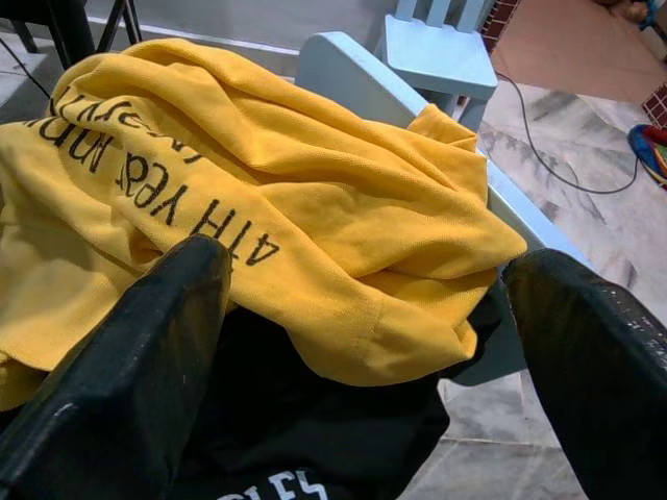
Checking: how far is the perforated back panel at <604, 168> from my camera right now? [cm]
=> Not in frame.
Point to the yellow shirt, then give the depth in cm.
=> <314, 230>, 23.9 cm
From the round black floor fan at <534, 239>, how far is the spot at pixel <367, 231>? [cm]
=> Not in this picture.
